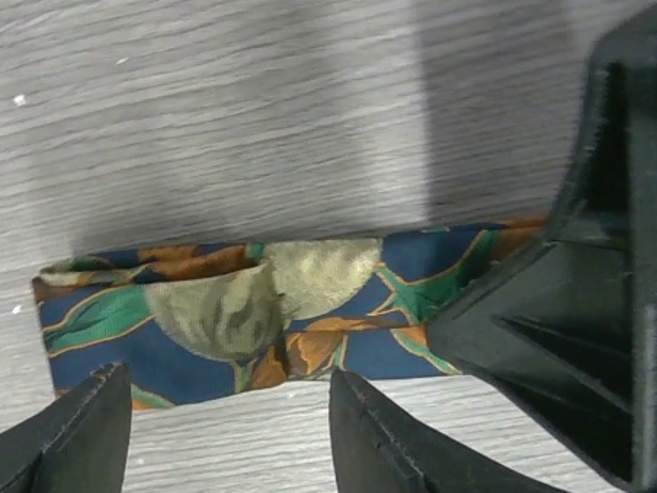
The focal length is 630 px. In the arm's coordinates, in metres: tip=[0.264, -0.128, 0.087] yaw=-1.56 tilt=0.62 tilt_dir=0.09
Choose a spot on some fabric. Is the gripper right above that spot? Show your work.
Fabric: at (227, 320)
Spot straight below the gripper: (235, 338)
Error right in the image ≈ -0.002 m
Error up in the image ≈ 0.005 m
Image right, in the arm's axes = (cos(yaw), sin(yaw)) = (cos(-1.56), sin(-1.56)) = (0.011, -1.000)
Image up, in the arm's axes = (-sin(yaw), cos(yaw)) = (1.000, 0.011)
Move = error right × image right + error up × image up = -0.002 × (0.011, -1.000) + 0.005 × (1.000, 0.011) = (0.005, 0.002) m
New position = tip + move = (0.264, -0.128) + (0.005, 0.002) = (0.269, -0.126) m
Length of the move = √(0.005² + 0.002²) = 0.005 m
Lined up (within 0.02 m)? 0.005 < 0.02, so yes
